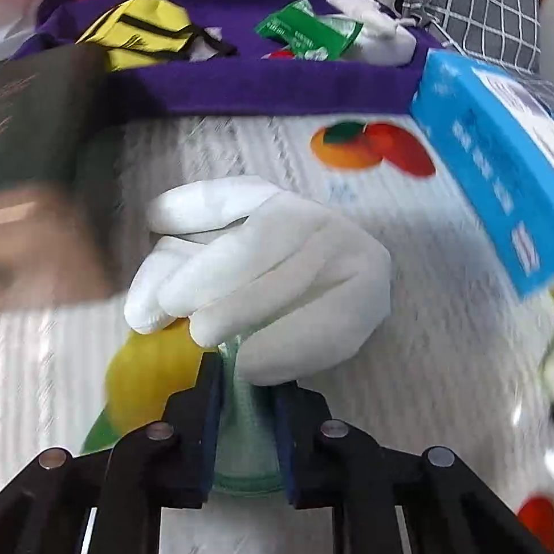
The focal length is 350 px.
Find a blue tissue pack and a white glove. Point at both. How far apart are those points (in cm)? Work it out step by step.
Blue tissue pack: pixel (539, 201), depth: about 12.2 cm
White glove: pixel (298, 281), depth: about 11.0 cm
Gap in the image plane: about 13.1 cm
Depth gap = 12.2 - 11.0 = 1.2 cm
Distance = sqrt(gap in the image plane^2 + depth gap^2) = sqrt(13.1^2 + 1.2^2) = 13.2 cm
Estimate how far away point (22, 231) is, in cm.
9.2
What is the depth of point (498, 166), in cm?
14.6
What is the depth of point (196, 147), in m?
0.18
